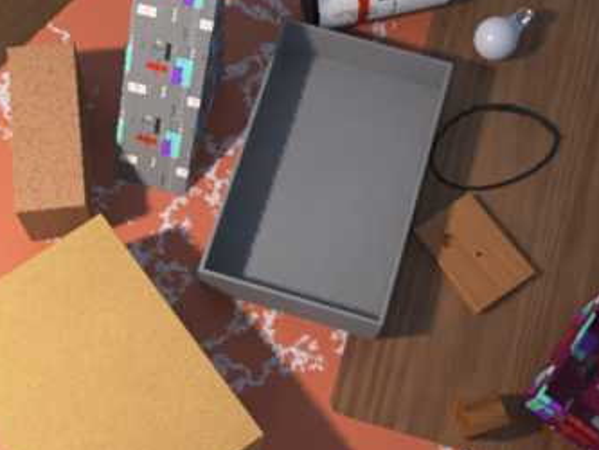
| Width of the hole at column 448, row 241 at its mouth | 1.3 cm |
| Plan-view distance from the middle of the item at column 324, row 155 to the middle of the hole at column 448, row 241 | 11.7 cm |
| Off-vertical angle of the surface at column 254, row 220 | 90 degrees |
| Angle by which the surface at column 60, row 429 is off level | 0 degrees |
